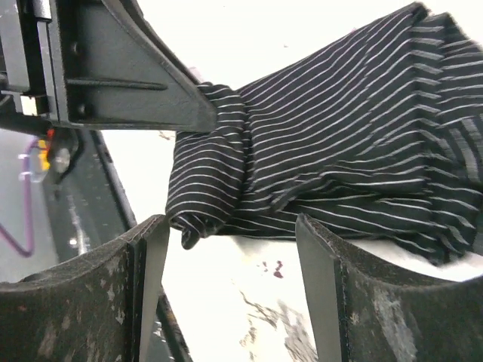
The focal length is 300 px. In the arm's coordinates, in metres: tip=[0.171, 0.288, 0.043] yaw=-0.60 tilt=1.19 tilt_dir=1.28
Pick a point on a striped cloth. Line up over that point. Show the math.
Striped cloth: pixel (359, 139)
Spot straight below the gripper: (255, 224)
Gap right in the picture ~ 0.061 m
Gap up in the picture ~ 0.035 m
Picture right, in the arm's axes = (cos(yaw), sin(yaw)) = (cos(-0.60), sin(-0.60)) = (0.825, -0.565)
Picture up, in the arm's axes = (-sin(yaw), cos(yaw)) = (0.565, 0.825)
Move = gap right * picture right + gap up * picture up = 0.061 * (0.825, -0.565) + 0.035 * (0.565, 0.825) = (0.070, -0.006) m
Target = tip + move = (0.171, 0.288) + (0.070, -0.006) = (0.241, 0.282) m
Length of the move = sqrt(0.070**2 + (-0.006)**2) = 0.070 m
Lined up before the move (within 0.02 m)? 0.070 >= 0.02, so no
